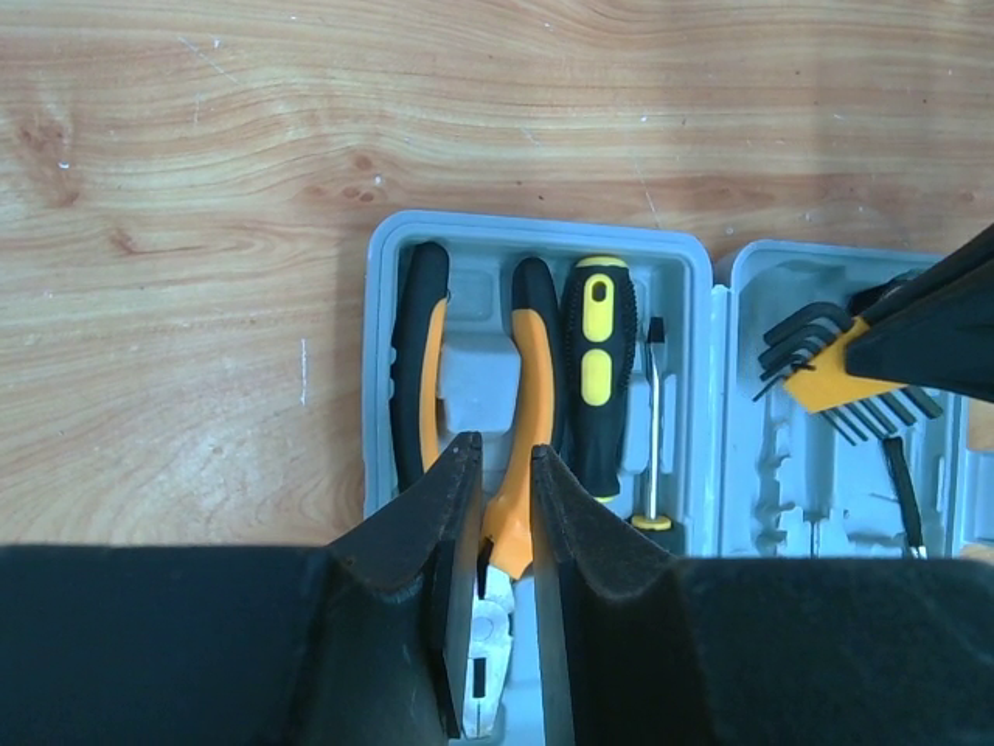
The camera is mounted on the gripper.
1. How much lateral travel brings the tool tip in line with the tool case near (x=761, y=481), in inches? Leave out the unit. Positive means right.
4.1
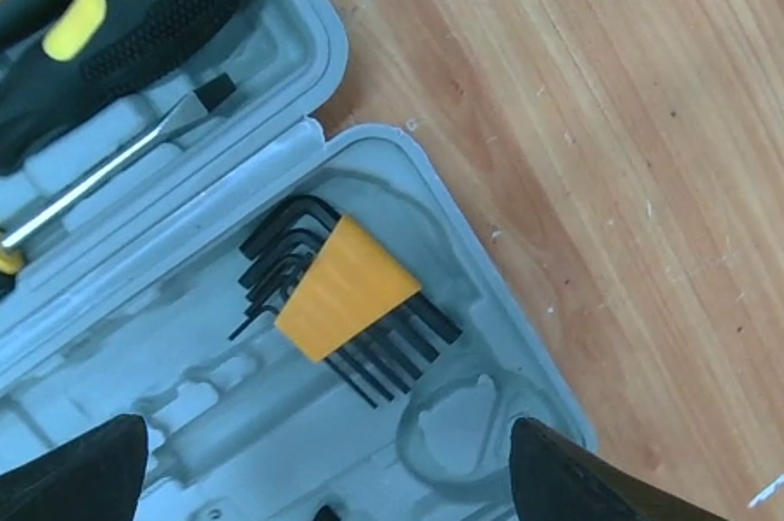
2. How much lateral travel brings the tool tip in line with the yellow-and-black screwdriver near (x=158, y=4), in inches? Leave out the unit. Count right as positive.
-1.5
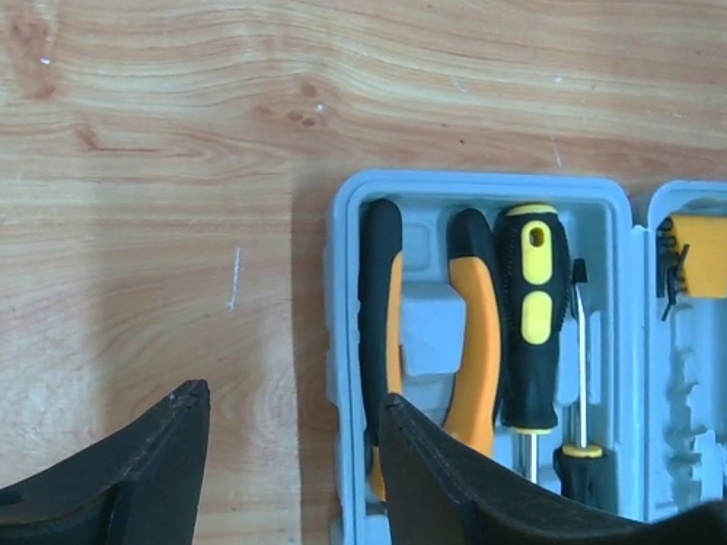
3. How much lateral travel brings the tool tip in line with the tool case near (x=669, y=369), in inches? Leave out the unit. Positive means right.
6.4
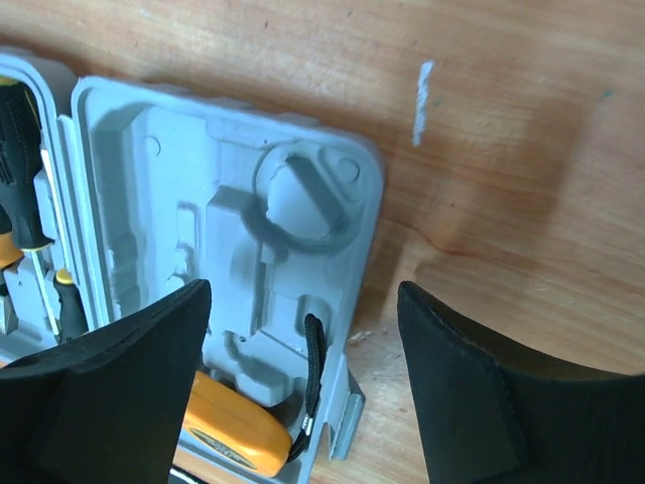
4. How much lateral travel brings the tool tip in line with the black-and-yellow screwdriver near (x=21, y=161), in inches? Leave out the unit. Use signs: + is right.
-5.0
